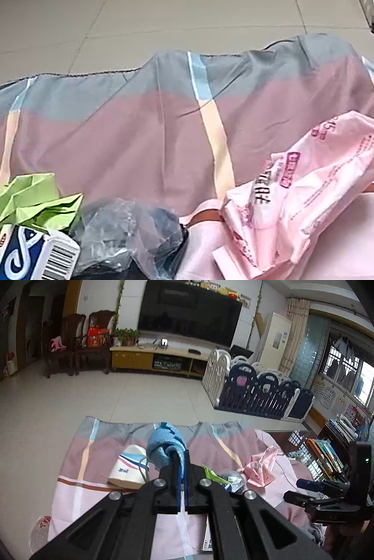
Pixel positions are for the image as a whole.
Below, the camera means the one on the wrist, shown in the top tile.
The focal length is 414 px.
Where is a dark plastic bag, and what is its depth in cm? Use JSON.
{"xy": [132, 248], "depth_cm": 23.4}
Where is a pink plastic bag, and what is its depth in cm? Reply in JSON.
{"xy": [303, 198], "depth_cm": 22.4}
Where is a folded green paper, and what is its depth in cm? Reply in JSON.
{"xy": [25, 208], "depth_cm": 26.3}
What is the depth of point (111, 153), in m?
0.342
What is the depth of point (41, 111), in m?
0.404
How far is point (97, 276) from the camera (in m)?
0.235
